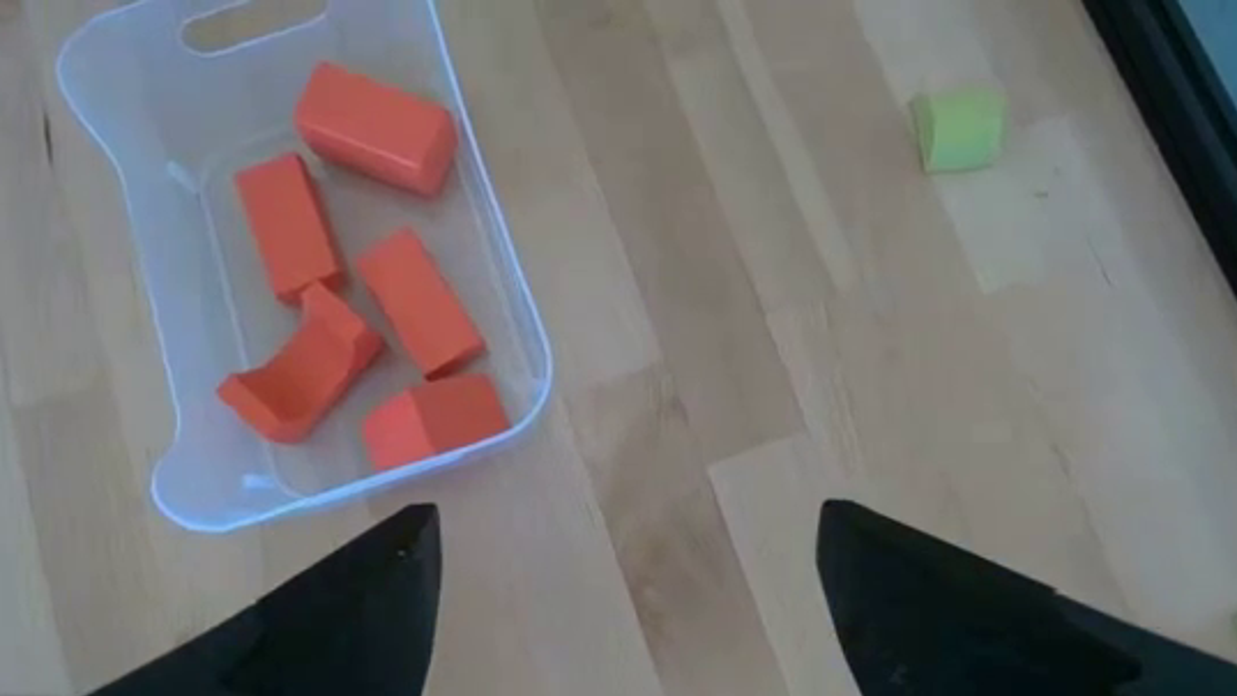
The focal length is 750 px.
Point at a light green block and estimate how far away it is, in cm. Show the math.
Position in the image: (961, 114)
Endpoints: (917, 136), (1006, 123)
Size in the image = √((1006 - 917)² + (136 - 123)²) = 90 px
Physical size ≈ 3.9 cm
Depth = focal length · physical size / size in the image = 750 · 3.9 / 90 = 32.5 cm
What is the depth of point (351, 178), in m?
0.341
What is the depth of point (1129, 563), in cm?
30.5
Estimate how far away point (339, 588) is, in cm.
7.3
